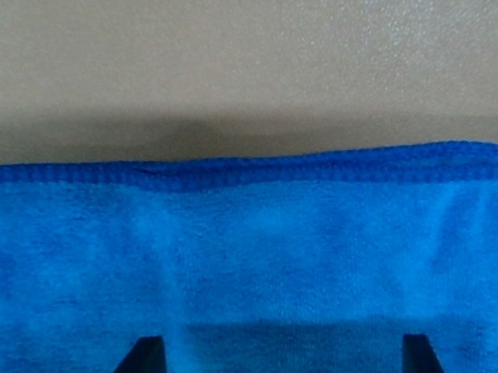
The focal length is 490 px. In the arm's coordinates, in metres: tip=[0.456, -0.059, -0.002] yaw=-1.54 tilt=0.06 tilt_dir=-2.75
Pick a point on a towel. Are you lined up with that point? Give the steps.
Towel: pixel (283, 274)
Where the gripper would land: (283, 352)
Gap right in the image: about 0.001 m
Gap up in the image: about 0.030 m
Image right, in the arm's axes = (cos(yaw), sin(yaw)) = (cos(-1.54), sin(-1.54)) = (0.031, -1.000)
Image up, in the arm's axes = (-sin(yaw), cos(yaw)) = (1.000, 0.031)
Move = gap right * image right + gap up * image up = 0.001 * (0.031, -1.000) + 0.030 * (1.000, 0.031) = (0.030, 0.000) m
Target = tip + move = (0.456, -0.059) + (0.030, 0.000) = (0.486, -0.059) m
Distance to move = sqrt(0.030^2 + 0.000^2) = 0.030 m
Lined up (within 0.02 m)? 0.030 >= 0.02, so no
